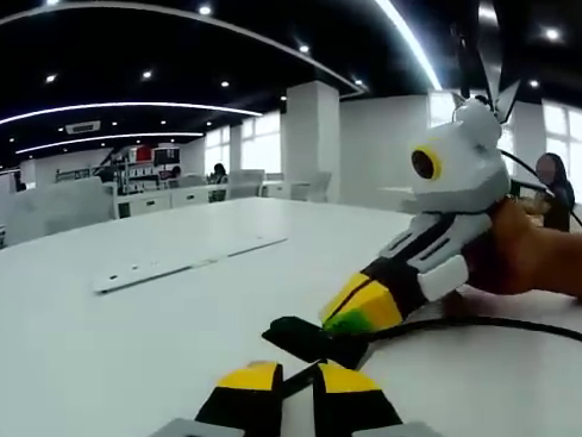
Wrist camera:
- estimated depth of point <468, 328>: 5.7 inches.
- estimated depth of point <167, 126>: 232.8 inches.
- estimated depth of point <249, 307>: 7.9 inches.
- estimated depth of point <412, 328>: 6.1 inches.
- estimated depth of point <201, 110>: 216.3 inches.
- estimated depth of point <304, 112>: 169.4 inches.
